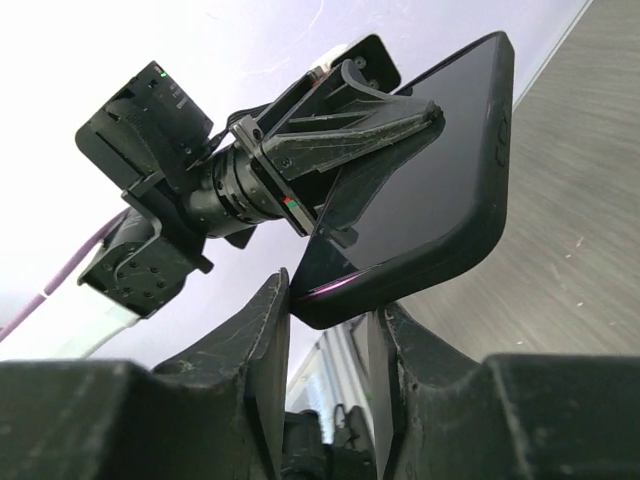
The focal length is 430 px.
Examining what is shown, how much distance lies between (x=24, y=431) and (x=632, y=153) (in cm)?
50.6

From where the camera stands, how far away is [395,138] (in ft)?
0.563

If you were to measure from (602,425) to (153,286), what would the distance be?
1.041 ft

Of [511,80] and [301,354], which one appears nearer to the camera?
[511,80]

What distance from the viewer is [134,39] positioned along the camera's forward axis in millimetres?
575

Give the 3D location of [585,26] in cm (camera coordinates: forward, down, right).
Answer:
(53.7, -27.6, 34.3)

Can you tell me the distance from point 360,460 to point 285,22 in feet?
1.926

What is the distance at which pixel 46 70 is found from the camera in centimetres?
57.6

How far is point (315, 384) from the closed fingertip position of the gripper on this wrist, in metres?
0.679

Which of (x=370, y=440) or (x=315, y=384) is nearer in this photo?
(x=370, y=440)

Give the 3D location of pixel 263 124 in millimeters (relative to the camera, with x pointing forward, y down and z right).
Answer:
(229, -61, -29)

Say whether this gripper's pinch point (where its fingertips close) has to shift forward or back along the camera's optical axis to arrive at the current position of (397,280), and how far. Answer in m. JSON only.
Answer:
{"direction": "back", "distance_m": 0.037}

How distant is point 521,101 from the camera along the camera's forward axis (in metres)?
0.593

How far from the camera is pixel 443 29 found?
2.061ft

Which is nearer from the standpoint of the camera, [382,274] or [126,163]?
[382,274]

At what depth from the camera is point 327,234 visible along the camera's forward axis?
5.98 inches

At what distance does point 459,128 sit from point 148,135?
19.4cm

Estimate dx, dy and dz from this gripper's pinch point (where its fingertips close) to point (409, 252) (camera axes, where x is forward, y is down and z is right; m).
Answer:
(-0.041, -0.014, 0.019)

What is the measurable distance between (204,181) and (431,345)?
22.7 cm

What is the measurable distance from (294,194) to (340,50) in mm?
139

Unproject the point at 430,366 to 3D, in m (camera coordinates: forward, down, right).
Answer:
(0.075, 0.022, 0.020)

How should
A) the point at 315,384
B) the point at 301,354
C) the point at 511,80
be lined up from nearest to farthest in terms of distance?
the point at 511,80, the point at 315,384, the point at 301,354

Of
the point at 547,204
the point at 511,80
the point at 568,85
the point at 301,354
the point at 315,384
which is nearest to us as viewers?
the point at 511,80

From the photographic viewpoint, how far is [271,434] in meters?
0.101

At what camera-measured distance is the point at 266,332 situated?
101mm

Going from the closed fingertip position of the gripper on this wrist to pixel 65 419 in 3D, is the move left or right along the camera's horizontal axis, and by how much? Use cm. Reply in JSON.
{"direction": "left", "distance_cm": 2.4}

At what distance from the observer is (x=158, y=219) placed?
0.290 meters
